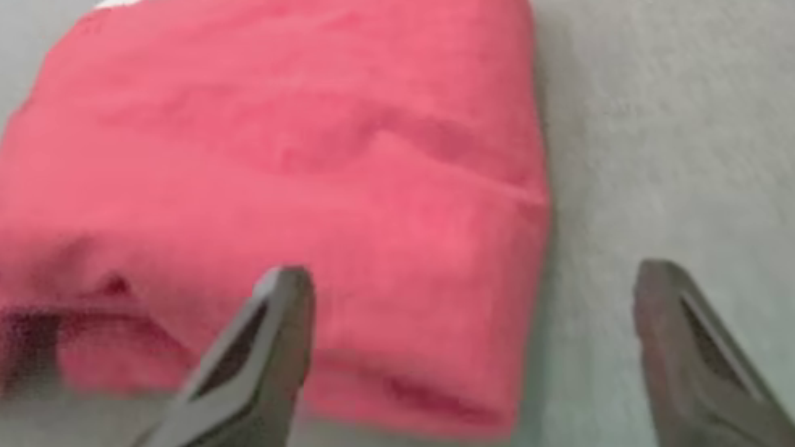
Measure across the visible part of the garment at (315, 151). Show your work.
Real size ≈ 13.4 cm
Endpoints: (6, 129), (545, 168)
Size in pixels = √((545 - 6)² + (168 - 129)²) = 540 px
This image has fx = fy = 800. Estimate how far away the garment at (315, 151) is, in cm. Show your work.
Distance = focal length · real size / size in pixels = 800 · 13.4 / 540 = 19.9 cm
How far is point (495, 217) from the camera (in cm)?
16.9
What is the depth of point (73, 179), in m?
0.173
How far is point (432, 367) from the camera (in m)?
0.146
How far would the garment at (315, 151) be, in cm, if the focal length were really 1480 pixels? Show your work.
Distance = focal length · real size / size in pixels = 1480 · 13.4 / 540 = 36.7 cm
